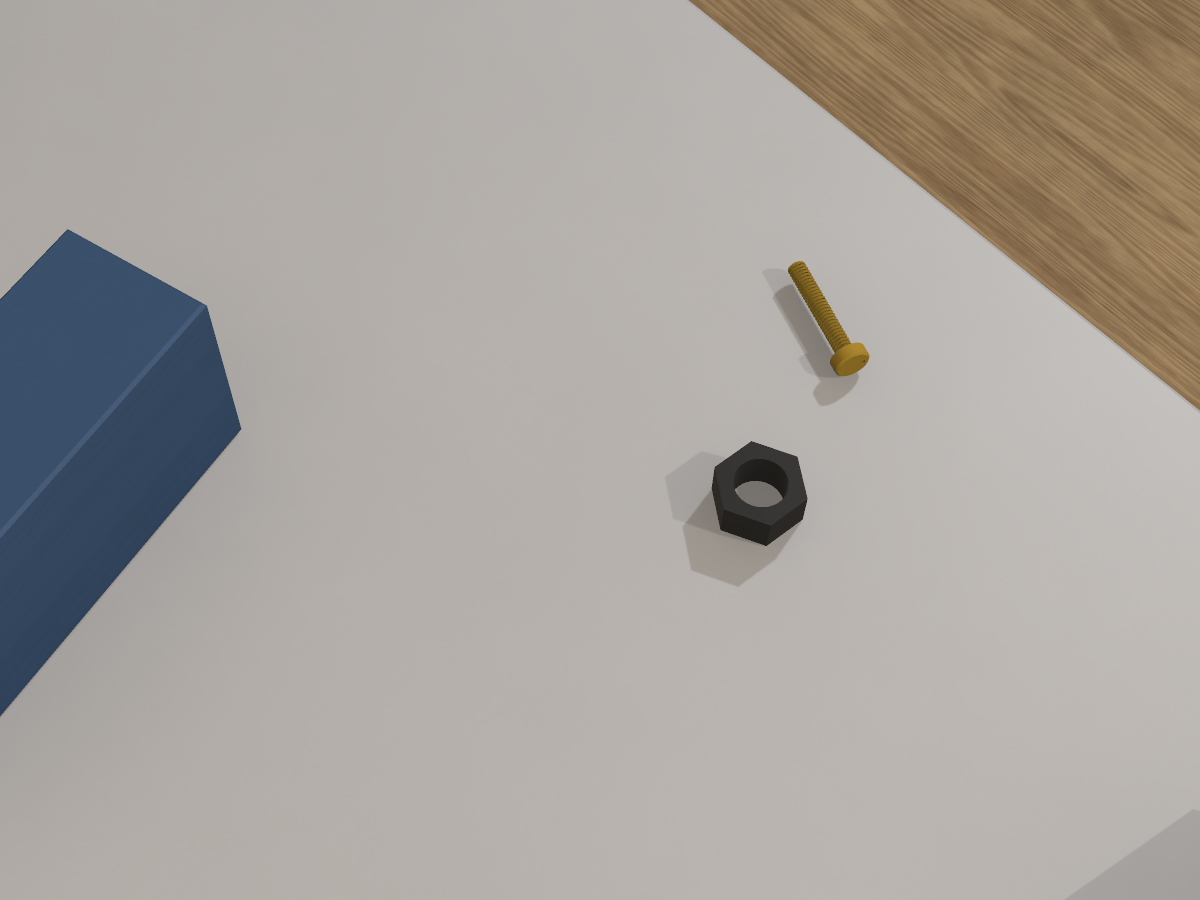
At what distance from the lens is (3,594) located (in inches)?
12.36

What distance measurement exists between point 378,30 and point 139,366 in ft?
0.43

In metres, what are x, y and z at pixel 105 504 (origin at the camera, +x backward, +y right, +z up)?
(-0.330, -0.087, -0.010)

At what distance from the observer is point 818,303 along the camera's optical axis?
14.83 inches

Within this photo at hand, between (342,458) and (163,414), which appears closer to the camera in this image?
(163,414)

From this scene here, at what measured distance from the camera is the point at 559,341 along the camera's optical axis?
37.8 cm

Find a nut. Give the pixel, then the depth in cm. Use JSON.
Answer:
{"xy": [766, 471], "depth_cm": 35.8}

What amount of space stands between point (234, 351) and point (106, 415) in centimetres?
6.1

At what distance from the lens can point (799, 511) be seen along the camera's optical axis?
1.157 feet

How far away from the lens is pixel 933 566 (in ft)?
1.16

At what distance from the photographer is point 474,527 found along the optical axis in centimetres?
35.6

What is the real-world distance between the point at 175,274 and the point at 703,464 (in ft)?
0.38

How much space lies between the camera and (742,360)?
1.234 feet

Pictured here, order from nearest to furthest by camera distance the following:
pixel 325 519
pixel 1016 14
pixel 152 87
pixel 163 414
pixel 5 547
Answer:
pixel 5 547, pixel 163 414, pixel 325 519, pixel 152 87, pixel 1016 14

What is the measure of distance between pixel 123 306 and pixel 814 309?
0.14 metres

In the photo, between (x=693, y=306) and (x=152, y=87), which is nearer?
(x=693, y=306)

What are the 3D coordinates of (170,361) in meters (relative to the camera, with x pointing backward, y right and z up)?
(-0.327, -0.075, 0.015)

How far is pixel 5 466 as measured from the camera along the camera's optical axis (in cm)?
31.1
